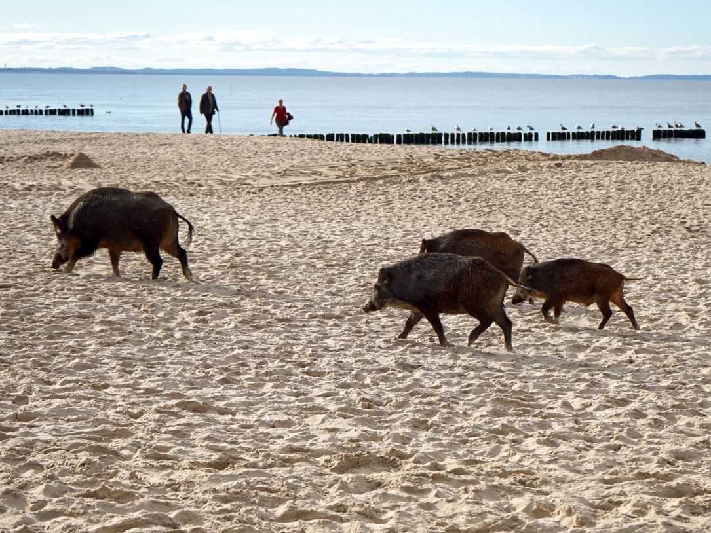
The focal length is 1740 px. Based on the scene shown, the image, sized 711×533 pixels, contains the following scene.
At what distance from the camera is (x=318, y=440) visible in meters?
10.9

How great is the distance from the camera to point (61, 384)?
12677 millimetres

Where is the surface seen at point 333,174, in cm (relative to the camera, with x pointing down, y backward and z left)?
(-208, -3934, 49)

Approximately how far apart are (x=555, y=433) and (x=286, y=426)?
175 centimetres

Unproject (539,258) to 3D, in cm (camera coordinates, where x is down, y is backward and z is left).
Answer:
(-10, -2318, -246)

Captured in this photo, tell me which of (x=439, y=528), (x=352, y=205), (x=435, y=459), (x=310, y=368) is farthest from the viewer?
(x=352, y=205)

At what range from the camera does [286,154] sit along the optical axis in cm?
4587

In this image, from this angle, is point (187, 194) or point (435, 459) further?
point (187, 194)

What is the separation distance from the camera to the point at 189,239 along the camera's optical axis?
69.7 ft

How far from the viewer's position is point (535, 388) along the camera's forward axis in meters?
13.1

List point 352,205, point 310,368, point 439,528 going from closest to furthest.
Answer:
point 439,528
point 310,368
point 352,205

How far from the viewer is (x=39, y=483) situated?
9296 mm

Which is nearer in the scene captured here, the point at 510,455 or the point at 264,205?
the point at 510,455

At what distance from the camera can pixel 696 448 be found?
1075 centimetres

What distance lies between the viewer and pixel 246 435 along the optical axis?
10965 millimetres

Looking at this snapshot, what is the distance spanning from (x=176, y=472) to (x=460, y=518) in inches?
70.5

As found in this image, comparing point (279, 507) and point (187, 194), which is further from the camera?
point (187, 194)

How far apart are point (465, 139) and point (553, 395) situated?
220 ft

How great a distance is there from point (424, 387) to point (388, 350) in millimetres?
2105

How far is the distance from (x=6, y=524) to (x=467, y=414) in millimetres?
4350

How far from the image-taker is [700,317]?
17.3 m

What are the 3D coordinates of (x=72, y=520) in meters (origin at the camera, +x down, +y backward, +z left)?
(1.25, -8.52, 1.39)

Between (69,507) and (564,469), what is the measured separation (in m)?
2.98
